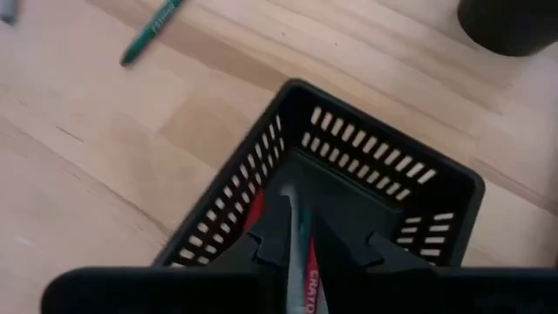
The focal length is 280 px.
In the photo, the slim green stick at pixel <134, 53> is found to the left of the gripper.
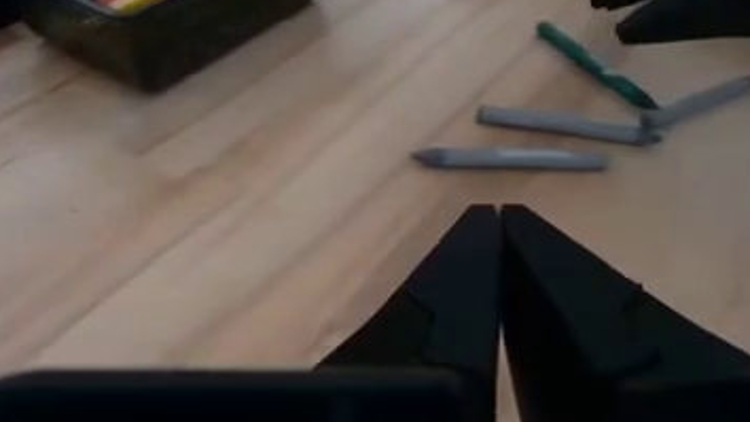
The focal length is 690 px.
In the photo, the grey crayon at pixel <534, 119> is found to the right of the gripper.
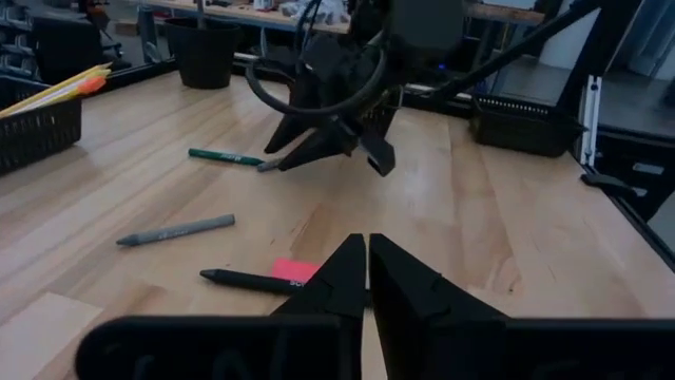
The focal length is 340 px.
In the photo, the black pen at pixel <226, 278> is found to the left of the gripper.
